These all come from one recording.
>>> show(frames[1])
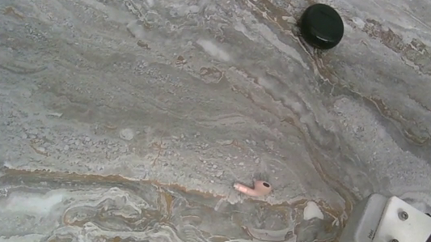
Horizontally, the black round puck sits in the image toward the right.
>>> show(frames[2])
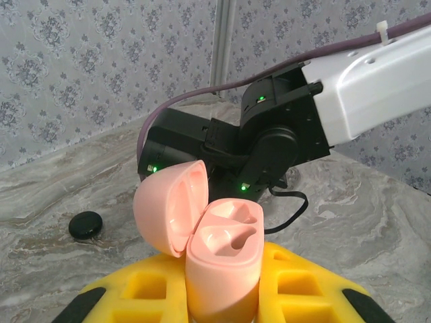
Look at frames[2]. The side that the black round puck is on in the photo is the left.
